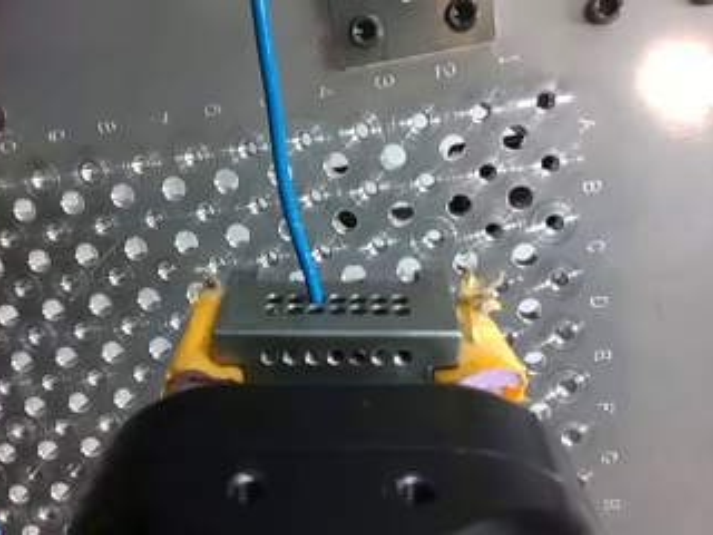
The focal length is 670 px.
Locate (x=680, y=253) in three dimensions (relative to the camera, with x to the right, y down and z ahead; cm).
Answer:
(10.8, -0.5, 22.7)

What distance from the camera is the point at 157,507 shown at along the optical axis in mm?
70

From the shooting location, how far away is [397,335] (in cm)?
11.7

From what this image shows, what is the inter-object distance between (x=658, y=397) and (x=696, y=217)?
6.5 centimetres

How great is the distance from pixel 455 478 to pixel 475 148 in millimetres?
167

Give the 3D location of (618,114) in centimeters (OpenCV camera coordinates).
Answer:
(8.4, -4.9, 21.8)

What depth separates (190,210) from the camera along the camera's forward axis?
0.243m

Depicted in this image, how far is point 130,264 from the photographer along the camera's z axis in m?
0.252

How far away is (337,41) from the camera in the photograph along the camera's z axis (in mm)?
219

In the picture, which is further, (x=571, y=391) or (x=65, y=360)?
(x=65, y=360)

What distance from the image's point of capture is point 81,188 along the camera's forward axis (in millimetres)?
246

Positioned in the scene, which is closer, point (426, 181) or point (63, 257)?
point (426, 181)

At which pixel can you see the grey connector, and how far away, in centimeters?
(333, 326), 11.8 centimeters

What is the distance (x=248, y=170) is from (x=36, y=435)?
0.148 meters

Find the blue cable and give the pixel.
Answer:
[281, 143]

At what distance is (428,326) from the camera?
11.8 cm

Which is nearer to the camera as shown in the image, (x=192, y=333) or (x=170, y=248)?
(x=192, y=333)

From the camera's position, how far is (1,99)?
0.788 ft

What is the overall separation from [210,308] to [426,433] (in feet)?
0.206
